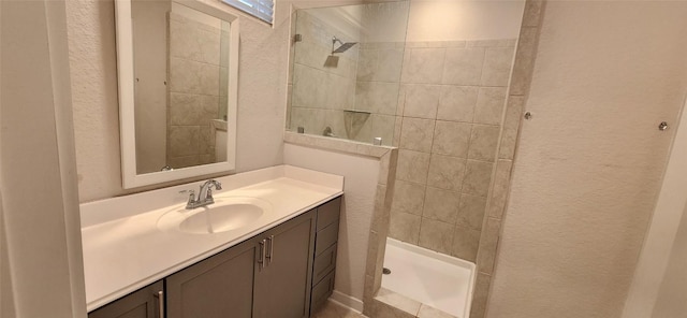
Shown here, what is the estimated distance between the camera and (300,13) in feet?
6.37

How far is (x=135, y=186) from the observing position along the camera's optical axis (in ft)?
4.03

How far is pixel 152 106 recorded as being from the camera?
1274 mm

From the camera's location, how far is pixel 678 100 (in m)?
1.08

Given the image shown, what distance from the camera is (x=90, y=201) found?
111 centimetres

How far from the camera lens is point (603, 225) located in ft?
4.05

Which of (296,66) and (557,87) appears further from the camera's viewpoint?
(296,66)

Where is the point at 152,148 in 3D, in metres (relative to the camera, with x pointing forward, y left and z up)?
(1.29, 0.87, 0.05)

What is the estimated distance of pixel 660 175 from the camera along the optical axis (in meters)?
1.13

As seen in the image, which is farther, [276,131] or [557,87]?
[276,131]

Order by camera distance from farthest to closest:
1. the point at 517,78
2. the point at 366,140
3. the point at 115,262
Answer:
the point at 366,140, the point at 517,78, the point at 115,262

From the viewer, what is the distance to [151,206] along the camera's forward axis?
129 cm

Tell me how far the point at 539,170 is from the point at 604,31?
0.61 metres

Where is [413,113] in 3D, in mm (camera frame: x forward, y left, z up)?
(2523, -630, 409)

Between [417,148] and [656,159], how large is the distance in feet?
5.07

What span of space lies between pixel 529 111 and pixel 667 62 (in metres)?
0.47

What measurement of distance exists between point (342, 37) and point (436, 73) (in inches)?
33.7

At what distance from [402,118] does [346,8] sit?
1041 millimetres

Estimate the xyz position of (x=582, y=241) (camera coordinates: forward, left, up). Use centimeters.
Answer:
(128, -108, -37)

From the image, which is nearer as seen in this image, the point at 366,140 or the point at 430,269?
the point at 366,140

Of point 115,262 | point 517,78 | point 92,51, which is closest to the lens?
point 115,262

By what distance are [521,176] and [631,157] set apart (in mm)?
397

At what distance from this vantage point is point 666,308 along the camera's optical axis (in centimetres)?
108
